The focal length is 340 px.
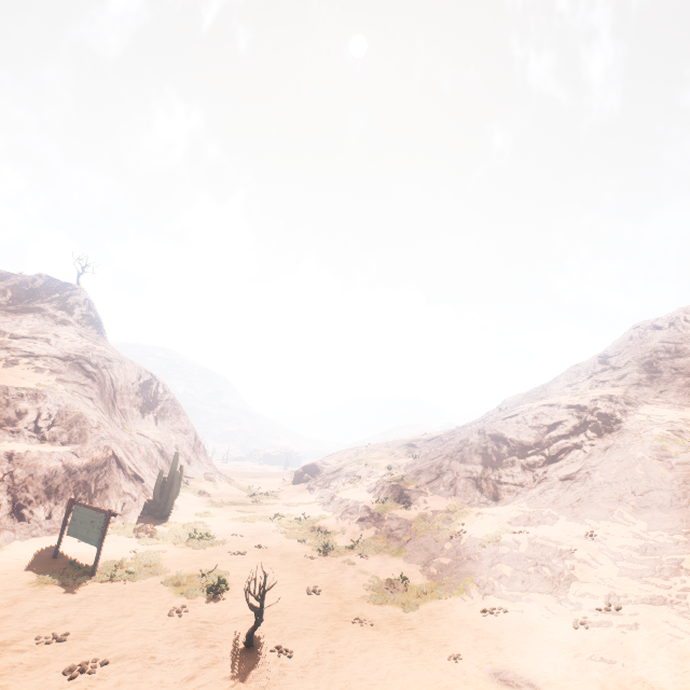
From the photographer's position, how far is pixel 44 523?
16312 mm

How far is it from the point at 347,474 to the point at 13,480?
94.0ft

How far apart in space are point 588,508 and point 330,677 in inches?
537

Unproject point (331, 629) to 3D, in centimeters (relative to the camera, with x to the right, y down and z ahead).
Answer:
(-41, 864, 1049)

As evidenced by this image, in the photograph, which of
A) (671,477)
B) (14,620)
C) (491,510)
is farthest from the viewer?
(491,510)

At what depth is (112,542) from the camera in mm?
16250

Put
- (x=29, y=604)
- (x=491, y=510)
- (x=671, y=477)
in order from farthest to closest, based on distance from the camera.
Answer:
(x=491, y=510) → (x=671, y=477) → (x=29, y=604)

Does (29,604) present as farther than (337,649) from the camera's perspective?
Yes

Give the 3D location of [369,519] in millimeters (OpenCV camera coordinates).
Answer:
(1611, 11560, 22906)

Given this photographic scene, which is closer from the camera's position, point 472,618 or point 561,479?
point 472,618

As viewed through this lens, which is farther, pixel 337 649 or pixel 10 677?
pixel 337 649

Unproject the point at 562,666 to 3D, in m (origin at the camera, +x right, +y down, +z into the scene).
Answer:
(4.95, 7.33, 7.86)

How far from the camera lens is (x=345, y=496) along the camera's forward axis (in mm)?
29297

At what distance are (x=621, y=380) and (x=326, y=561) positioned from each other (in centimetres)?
2942

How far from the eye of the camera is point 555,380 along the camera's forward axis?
38938 mm

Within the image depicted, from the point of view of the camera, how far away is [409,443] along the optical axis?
49188 millimetres

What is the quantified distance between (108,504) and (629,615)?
23344mm

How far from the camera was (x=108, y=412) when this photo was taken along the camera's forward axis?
30.3 metres

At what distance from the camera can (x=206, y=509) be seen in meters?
26.4

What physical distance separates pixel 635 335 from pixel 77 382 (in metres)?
50.6

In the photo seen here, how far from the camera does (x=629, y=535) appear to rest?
1312cm

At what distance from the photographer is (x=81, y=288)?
4156 centimetres

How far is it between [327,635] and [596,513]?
41.1 ft
